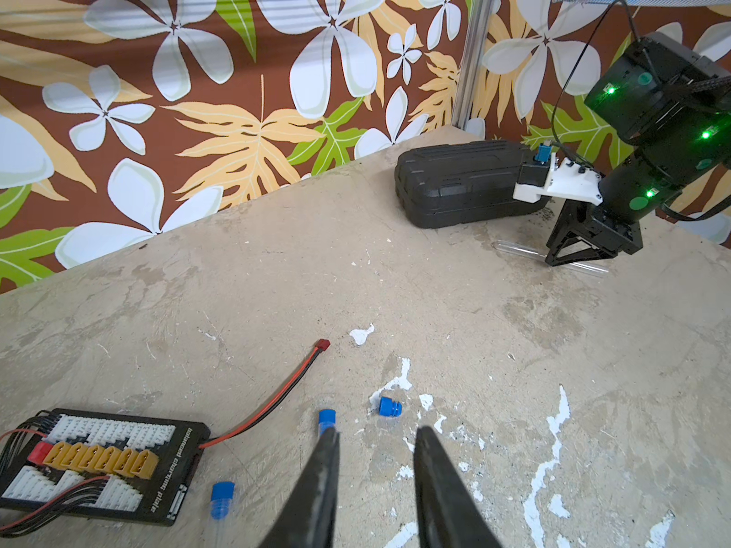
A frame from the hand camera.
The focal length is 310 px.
L/R of the blue stopper at (389, 406) w.r.t. gripper - Right.
the test tube at (218, 519) in-plane end effector correction - Left: 12.0 cm; down: 17.5 cm.
the test tube at (218, 519) axial distance ahead of gripper - 6.6 cm.
